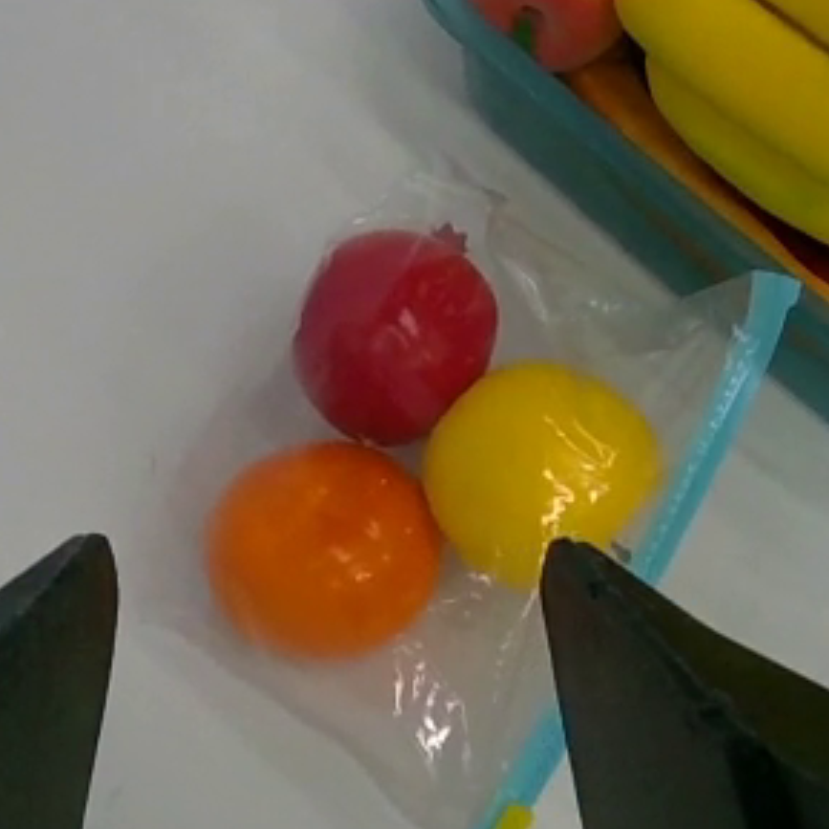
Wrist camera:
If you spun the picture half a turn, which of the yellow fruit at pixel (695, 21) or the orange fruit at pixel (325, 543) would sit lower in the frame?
the yellow fruit
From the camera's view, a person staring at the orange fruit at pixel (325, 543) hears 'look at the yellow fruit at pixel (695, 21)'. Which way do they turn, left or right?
right
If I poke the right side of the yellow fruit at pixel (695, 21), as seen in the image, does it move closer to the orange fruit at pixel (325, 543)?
yes
